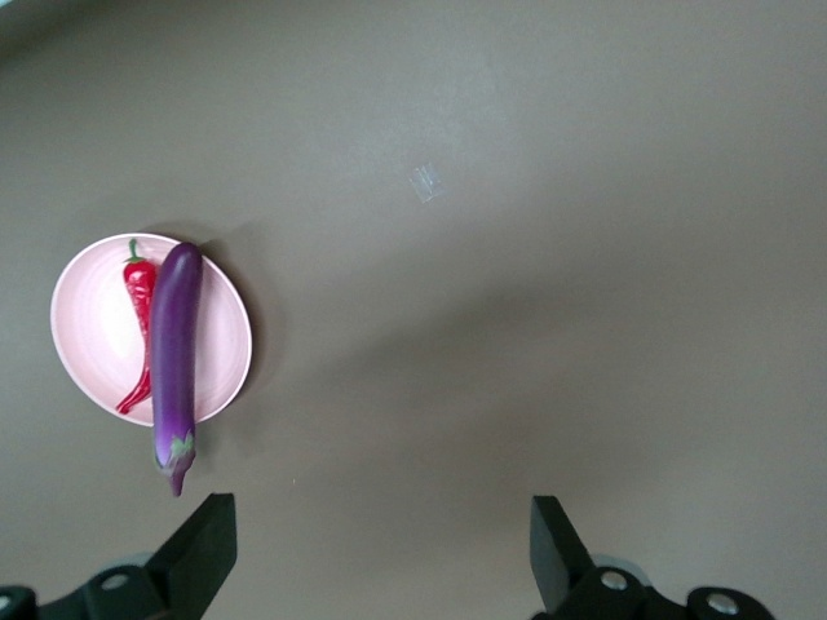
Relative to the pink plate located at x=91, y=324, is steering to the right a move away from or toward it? away from
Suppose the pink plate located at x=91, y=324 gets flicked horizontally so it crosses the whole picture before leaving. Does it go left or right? right
